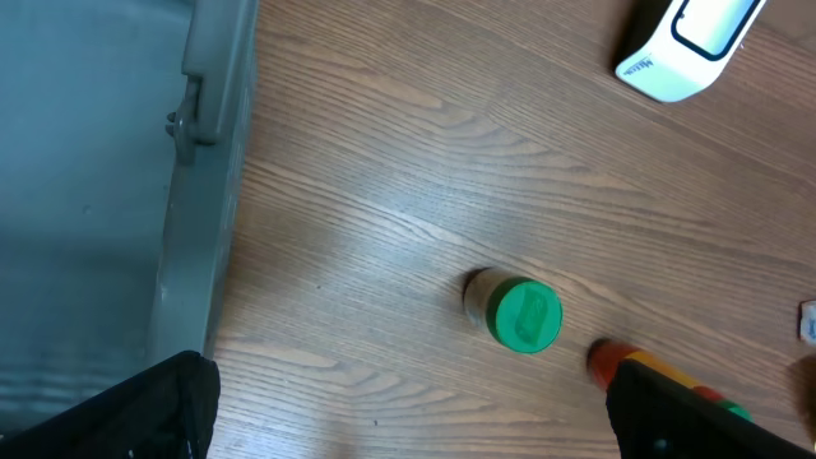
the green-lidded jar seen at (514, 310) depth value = 361mm
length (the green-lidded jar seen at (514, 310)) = 98mm
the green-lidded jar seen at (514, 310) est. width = 59mm
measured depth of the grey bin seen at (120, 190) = 359mm
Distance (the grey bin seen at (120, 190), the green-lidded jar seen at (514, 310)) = 360mm
